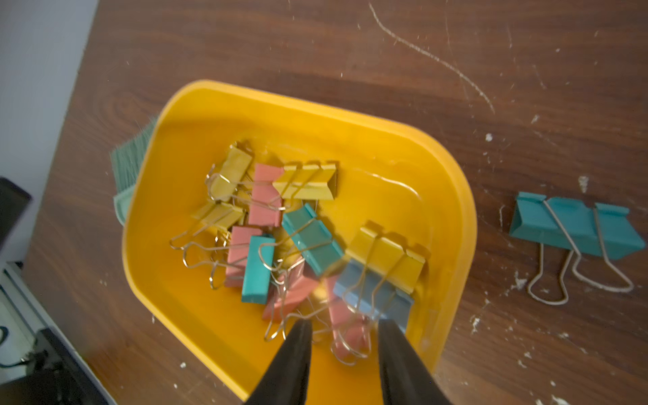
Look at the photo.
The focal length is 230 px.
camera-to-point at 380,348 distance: 0.091 meters
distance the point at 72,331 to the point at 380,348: 0.486 meters
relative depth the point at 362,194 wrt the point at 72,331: -0.145 meters
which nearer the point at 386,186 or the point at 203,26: The point at 386,186
